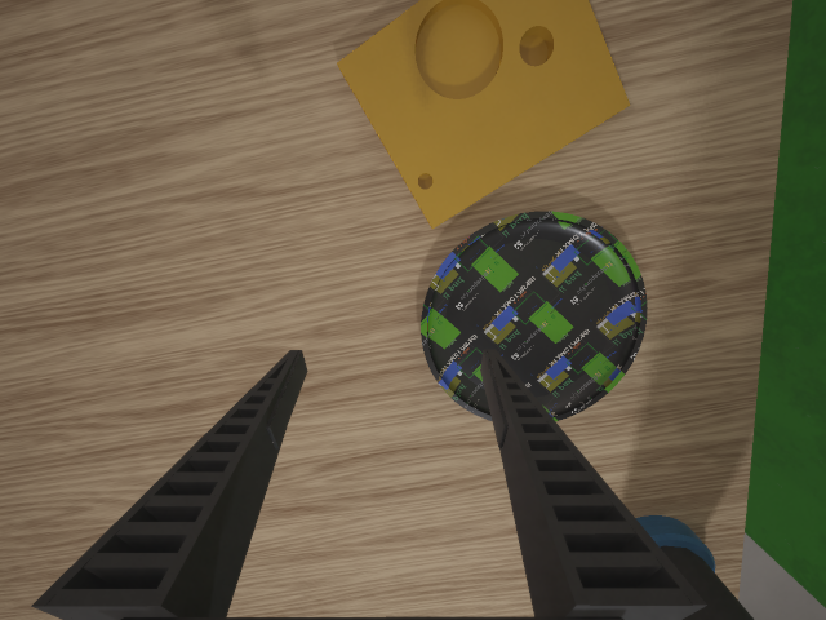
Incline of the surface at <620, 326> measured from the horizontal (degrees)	19 degrees
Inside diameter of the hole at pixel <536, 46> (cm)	2.0 cm
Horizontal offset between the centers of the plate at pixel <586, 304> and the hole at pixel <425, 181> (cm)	12.2 cm
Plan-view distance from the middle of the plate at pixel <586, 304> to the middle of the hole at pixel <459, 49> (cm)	17.6 cm
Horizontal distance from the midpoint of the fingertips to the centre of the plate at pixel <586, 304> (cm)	9.1 cm
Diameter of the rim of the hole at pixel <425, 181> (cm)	1.0 cm
